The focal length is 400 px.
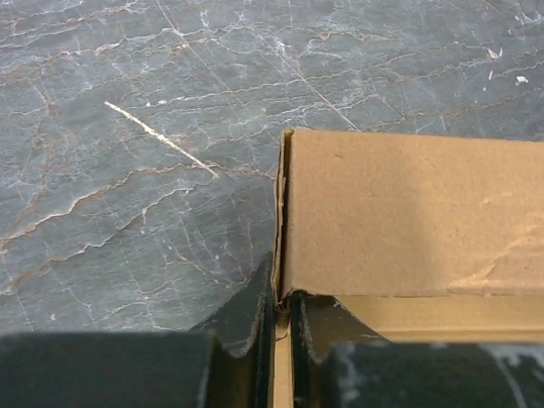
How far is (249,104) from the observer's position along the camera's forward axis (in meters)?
0.218

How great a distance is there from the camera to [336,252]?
9.9cm

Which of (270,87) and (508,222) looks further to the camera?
(270,87)

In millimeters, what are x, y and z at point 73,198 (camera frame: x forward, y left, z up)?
(189, 93, 3)

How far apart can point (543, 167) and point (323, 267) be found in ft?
0.236

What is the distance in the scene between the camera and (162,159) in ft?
0.660

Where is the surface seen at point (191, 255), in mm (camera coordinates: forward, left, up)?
(188, 38, -24)

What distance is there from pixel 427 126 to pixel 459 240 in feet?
0.489

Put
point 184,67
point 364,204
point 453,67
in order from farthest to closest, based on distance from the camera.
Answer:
1. point 453,67
2. point 184,67
3. point 364,204

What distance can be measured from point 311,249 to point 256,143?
0.122 meters

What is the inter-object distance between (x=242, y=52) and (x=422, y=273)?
6.94 inches

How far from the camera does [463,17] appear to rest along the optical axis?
0.263 meters

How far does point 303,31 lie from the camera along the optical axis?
9.41 inches

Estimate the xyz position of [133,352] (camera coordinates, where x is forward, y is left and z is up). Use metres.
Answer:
(0.033, 0.012, -0.012)

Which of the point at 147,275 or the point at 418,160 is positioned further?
the point at 147,275

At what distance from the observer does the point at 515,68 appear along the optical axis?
0.256m

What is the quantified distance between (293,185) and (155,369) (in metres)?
0.076

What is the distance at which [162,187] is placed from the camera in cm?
19.7

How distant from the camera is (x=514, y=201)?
10.5cm

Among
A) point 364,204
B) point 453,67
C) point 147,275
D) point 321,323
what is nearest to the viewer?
point 321,323

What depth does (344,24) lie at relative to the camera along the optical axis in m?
0.246

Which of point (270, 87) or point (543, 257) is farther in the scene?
point (270, 87)

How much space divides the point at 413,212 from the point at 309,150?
0.033 metres
